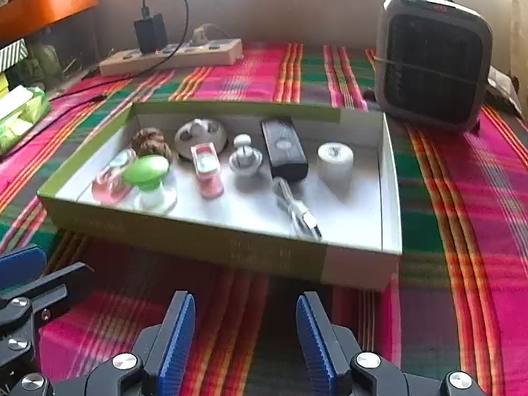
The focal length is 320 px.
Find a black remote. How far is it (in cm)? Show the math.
Position in the image: (286, 157)
Edges: (267, 154), (302, 146)
Size in pixels = sqrt((302 - 267)**2 + (154 - 146)**2) = 36 px
Real size ~ 2.6 cm
Distance from the camera = focal length * real size / size in pixels = 320 * 2.6 / 36 = 23.1 cm
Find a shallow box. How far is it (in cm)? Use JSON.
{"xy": [366, 260], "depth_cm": 14.6}
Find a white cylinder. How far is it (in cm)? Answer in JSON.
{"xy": [335, 166], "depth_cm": 21.8}
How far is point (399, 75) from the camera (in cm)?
25.6
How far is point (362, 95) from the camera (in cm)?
34.2
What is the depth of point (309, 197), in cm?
21.9
